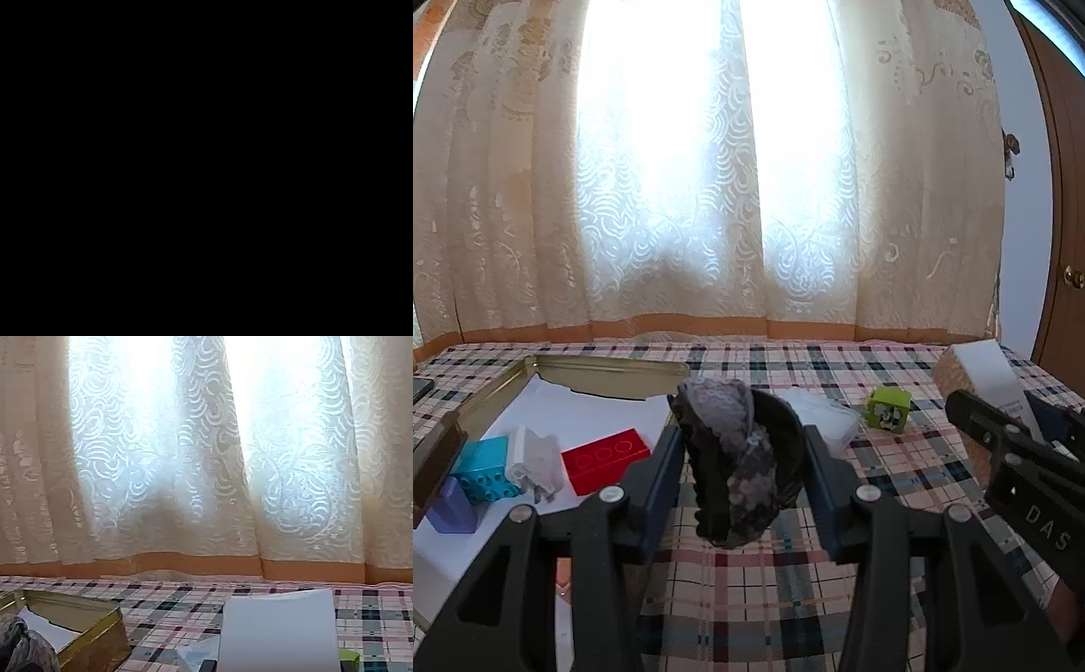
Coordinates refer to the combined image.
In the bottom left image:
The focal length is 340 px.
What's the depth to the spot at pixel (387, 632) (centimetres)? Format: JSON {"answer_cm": 29.2}
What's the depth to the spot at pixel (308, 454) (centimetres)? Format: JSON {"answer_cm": 40.7}
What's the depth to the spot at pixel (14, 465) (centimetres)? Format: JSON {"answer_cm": 58.0}
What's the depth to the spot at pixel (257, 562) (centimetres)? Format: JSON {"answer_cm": 47.3}
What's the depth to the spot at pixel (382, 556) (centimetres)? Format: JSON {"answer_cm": 40.6}
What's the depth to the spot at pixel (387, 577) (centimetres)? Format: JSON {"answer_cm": 40.7}
